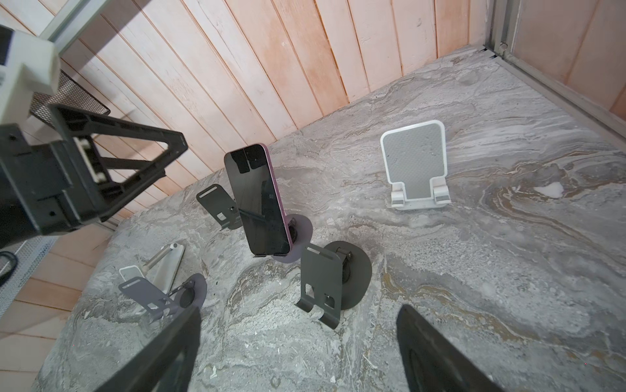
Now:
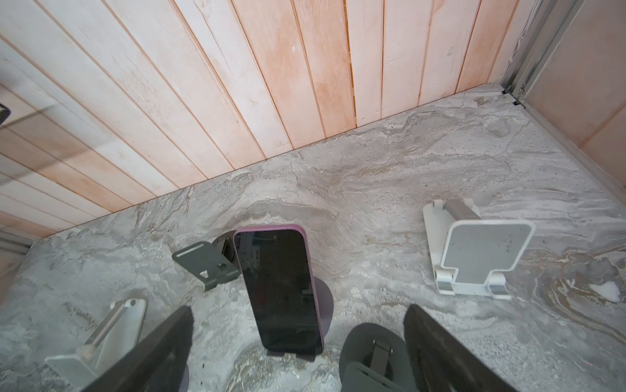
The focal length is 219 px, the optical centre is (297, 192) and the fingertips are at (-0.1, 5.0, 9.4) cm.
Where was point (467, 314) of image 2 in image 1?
[418, 225]
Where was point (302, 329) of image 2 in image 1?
[272, 230]
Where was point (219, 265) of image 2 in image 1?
[230, 208]
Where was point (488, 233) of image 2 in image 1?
[410, 138]
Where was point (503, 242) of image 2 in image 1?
[425, 145]
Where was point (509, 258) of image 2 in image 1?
[438, 162]
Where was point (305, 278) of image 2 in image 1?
[268, 182]
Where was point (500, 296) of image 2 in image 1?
[441, 201]
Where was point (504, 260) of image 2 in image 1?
[435, 165]
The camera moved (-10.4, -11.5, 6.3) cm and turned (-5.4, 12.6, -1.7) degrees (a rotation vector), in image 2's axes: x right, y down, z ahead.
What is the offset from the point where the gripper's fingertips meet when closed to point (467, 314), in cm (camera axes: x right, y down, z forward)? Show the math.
Same point in image 1: (418, 225)
Lens distortion: small
With the camera's turn undone = (418, 225) rotated by (5.4, -12.6, 1.7) degrees = (360, 205)
Parallax in y = 205 − 314 = -109 px
Pixels from centre = 205 − 192 = 13 px
Depth = (focal length × move down − pixels from centre × move ahead) / parallax = (219 × (-11.5) − 13 × 6.3) / (-109) = (-2518.5 − 81.9) / (-109) = -2600.4 / (-109) = 23.9 cm
Right of the camera ≈ 18.6 cm
Down from the camera ≈ 12.6 cm
Offset = (right, down, depth) − fingertips = (18.6, 12.6, 23.9) − (-0.1, 5.0, 9.4) = (18.7, 7.6, 14.5) cm
Would the fingertips close on that exact spot? no
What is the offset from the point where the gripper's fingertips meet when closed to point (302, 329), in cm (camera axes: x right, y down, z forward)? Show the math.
Same point in image 1: (272, 230)
Lens distortion: small
With the camera's turn undone = (272, 230) rotated by (5.4, -12.6, 1.7) degrees = (221, 209)
Parallax in y = 209 − 329 = -120 px
Pixels from centre = 209 − 192 = 17 px
Depth = (focal length × move down − pixels from centre × move ahead) / parallax = (219 × (-11.5) − 17 × 6.3) / (-120) = (-2518.5 − 107.1) / (-120) = -2625.6 / (-120) = 21.9 cm
Right of the camera ≈ 0.5 cm
Down from the camera ≈ 12.9 cm
Offset = (right, down, depth) − fingertips = (0.5, 12.9, 21.9) − (-0.1, 5.0, 9.4) = (0.6, 7.9, 12.5) cm
Would the fingertips close on that exact spot? no
